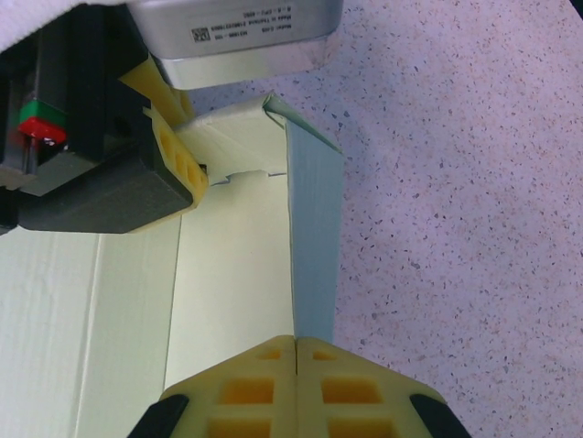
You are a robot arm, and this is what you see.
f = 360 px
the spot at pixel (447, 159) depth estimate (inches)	10.0
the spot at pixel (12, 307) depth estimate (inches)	6.4
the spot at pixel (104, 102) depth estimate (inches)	3.5
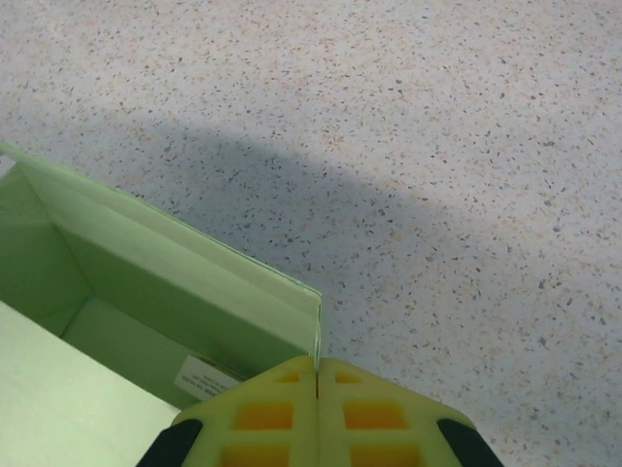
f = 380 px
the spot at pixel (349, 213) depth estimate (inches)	9.3
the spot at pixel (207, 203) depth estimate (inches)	9.7
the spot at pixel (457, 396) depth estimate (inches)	7.6
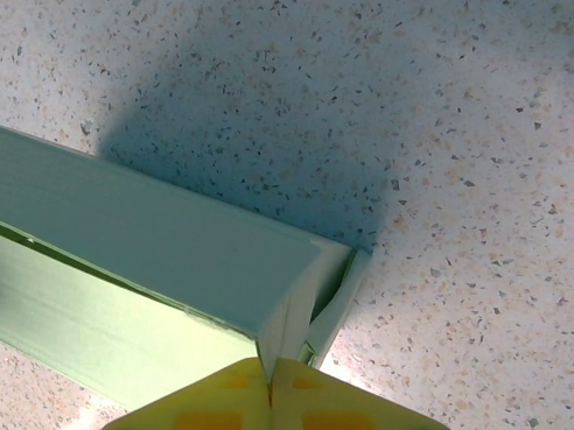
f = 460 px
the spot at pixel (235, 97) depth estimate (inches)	8.3
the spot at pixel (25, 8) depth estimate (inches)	9.7
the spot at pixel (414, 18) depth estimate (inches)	7.1
